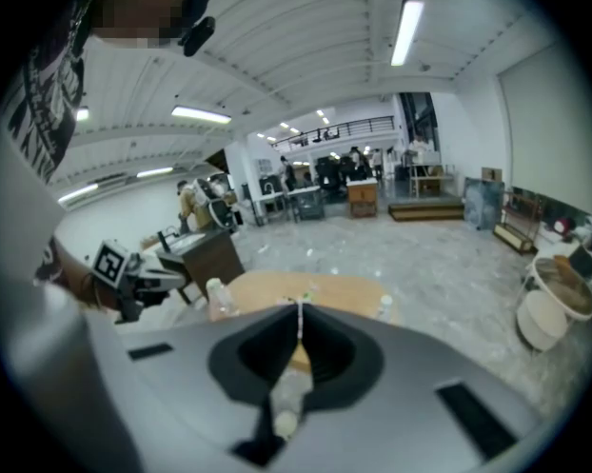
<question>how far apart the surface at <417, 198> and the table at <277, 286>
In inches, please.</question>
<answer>They're about 141.0 inches apart.</answer>
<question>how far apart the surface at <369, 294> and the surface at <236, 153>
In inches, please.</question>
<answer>They're about 195.5 inches apart.</answer>
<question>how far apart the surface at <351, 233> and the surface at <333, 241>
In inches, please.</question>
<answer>They're about 15.3 inches apart.</answer>
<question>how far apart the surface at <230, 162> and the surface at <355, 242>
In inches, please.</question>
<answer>They're about 172.9 inches apart.</answer>
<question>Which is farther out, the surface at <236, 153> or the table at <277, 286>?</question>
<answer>That's the surface at <236, 153>.</answer>
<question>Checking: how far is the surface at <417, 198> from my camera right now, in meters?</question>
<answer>Its depth is about 2.615 meters.</answer>
